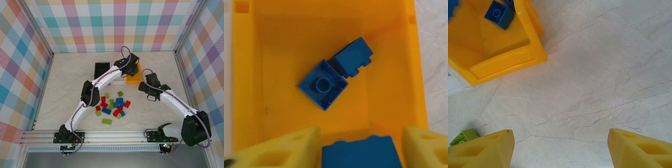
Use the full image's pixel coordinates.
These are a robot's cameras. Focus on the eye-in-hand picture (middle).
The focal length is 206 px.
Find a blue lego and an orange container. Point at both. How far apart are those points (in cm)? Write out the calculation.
Blue lego: pixel (360, 160), depth ≈ 7.9 cm
Orange container: pixel (243, 64), depth ≈ 10.4 cm
Offset in the image plane ≈ 7.0 cm
Depth offset = 10.4 − 7.9 = 2.5 cm
Total distance = √(offset in the image plane² + depth offset²) = √(7.0² + 2.5²) = 7.4 cm
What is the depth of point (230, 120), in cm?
9.9
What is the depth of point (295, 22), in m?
0.19
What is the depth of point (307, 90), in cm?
17.1
